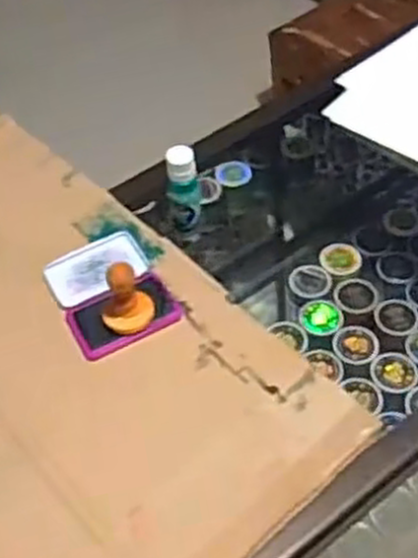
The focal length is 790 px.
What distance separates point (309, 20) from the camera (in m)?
2.140

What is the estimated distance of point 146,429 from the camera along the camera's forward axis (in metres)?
0.710

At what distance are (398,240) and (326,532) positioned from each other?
0.574m

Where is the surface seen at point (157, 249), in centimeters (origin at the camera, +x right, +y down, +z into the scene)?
(-5.5, -3.2, 84.4)

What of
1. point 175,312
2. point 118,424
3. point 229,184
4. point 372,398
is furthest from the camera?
point 229,184

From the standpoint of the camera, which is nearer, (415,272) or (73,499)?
(73,499)

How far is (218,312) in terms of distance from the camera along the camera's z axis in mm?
786

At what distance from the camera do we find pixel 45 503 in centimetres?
67.2

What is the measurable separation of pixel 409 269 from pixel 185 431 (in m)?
0.511

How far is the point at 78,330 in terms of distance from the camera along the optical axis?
776 millimetres

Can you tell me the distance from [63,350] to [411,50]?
1.899 feet

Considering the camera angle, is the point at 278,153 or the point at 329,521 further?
the point at 278,153

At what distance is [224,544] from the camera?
644 mm

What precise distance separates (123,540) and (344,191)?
3.585ft

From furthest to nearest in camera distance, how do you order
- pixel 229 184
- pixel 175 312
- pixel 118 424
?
1. pixel 229 184
2. pixel 175 312
3. pixel 118 424

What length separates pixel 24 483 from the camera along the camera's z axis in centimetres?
68.7

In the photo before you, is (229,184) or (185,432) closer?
(185,432)

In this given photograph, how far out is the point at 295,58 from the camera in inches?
77.60

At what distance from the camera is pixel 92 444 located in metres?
0.705

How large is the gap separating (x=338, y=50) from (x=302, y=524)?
4.838 ft

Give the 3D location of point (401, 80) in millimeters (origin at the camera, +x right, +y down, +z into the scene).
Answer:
(241, -248, 973)

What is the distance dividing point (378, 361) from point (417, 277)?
0.499ft

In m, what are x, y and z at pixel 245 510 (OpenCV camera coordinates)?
(0.029, 0.183, 0.660)
